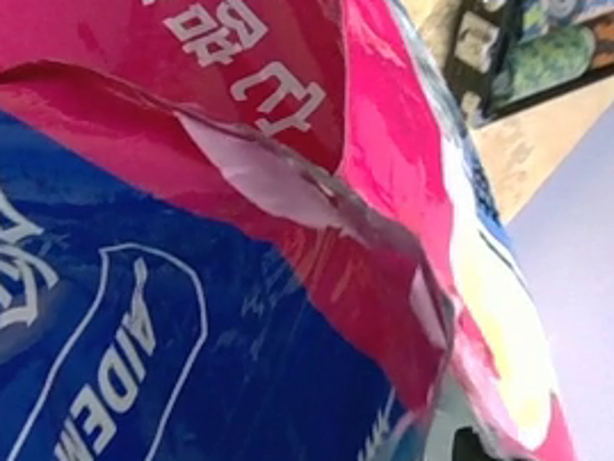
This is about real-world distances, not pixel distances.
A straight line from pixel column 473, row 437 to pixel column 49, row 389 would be 7.2 cm long.
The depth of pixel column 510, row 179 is 76.9 cm.
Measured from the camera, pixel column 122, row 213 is 15.7 cm away.
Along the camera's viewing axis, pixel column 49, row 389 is 16.4 cm out.
